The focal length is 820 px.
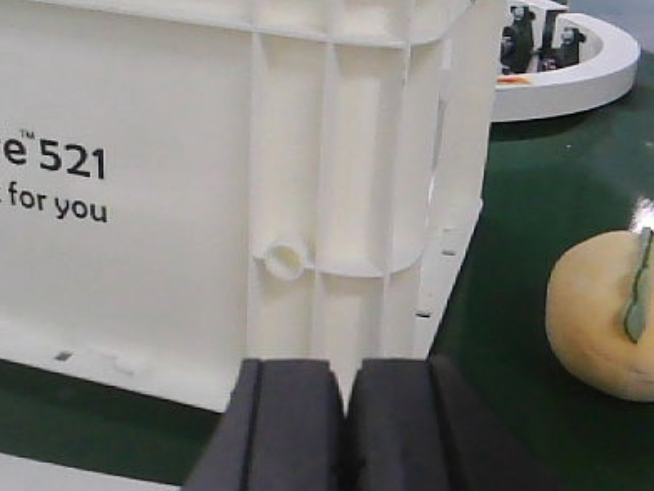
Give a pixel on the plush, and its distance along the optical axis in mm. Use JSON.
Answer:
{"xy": [631, 314], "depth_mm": 364}

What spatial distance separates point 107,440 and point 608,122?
606mm

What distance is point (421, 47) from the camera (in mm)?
289

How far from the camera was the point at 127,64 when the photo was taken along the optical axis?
322mm

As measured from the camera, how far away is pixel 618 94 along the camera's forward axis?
2.730 ft

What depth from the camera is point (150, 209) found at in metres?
0.348

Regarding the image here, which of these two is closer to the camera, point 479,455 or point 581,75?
point 479,455

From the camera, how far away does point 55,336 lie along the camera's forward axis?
393mm

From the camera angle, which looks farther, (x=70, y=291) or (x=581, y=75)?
(x=581, y=75)

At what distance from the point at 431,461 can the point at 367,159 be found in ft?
0.736

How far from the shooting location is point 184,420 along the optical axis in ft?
1.188

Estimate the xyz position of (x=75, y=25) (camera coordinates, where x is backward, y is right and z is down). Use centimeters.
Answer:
(-32.1, -9.8, -8.6)

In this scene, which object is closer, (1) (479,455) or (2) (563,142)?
(1) (479,455)

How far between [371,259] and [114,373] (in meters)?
0.138

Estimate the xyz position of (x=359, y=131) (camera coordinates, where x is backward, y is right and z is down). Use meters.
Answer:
(-0.306, 0.012, -0.043)

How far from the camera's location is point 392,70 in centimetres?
29.2

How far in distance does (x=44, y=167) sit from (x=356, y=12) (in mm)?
155

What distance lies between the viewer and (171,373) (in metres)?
0.378
